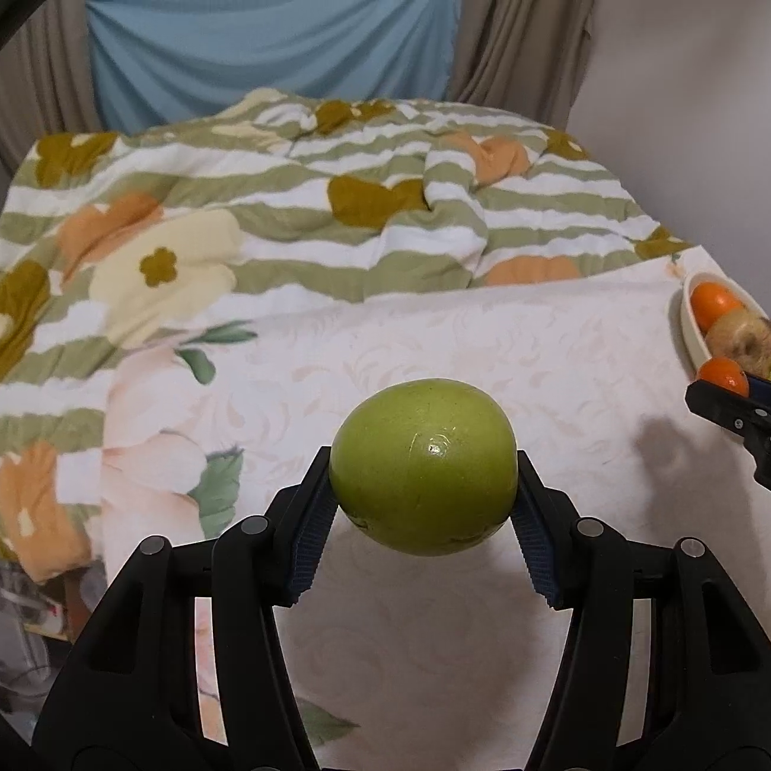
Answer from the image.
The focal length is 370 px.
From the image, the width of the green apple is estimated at 51 millimetres.
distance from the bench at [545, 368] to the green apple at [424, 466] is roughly 183 millimetres
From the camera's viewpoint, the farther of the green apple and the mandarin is the mandarin.
